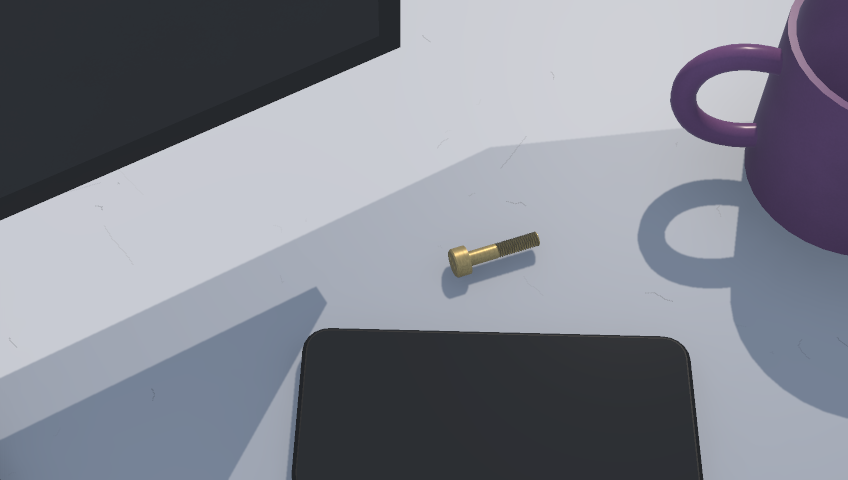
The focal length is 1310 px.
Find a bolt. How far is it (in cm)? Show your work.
Position in the image: (488, 253)
Edge pixels: (450, 264), (538, 238)
Size in pixels = √((538 - 450)² + (264 - 238)²) = 92 px
Physical size ≈ 3.7 cm
Distance = focal length × physical size / size in pixels = 1310 × 3.7 / 92 = 52.7 cm
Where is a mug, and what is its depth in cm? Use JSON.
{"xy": [787, 120], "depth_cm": 48.5}
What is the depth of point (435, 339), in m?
0.478
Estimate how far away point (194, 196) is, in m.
0.524
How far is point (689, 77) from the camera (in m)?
0.491
